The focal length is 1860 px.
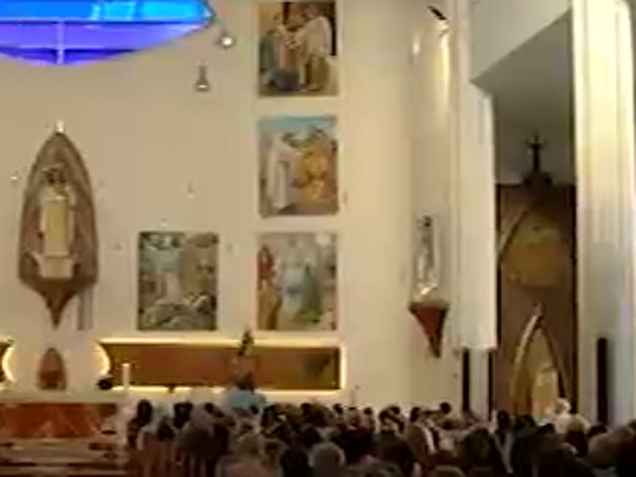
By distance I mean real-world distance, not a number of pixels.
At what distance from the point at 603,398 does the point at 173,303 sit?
33.1 feet

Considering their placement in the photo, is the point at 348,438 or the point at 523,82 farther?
the point at 523,82

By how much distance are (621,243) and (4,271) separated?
11.1m

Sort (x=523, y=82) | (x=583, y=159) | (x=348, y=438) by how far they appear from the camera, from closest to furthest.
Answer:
(x=348, y=438) < (x=583, y=159) < (x=523, y=82)

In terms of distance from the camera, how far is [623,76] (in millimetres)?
17057

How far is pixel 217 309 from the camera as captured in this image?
25693mm

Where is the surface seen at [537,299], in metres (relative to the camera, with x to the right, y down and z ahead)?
(2.94, 0.82, 25.93)

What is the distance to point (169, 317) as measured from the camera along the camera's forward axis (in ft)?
84.1

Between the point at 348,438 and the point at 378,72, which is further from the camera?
the point at 378,72

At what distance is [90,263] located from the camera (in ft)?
83.1

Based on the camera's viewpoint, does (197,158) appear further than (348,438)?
Yes

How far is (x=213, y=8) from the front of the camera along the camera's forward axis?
25991 mm

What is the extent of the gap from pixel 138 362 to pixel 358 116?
4573mm

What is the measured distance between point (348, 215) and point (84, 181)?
366 cm

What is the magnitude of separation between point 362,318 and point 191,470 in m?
13.4

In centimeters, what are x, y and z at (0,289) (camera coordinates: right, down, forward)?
(-435, 70, 2538)

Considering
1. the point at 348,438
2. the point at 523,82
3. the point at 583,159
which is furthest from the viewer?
the point at 523,82

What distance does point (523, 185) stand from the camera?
25.9 metres

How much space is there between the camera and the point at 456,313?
23.9m

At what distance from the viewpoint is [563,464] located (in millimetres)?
7445

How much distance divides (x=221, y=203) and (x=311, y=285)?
5.48ft

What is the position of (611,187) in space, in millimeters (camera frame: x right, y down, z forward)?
(2545, -449, 16850)

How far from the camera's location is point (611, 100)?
17.0 meters
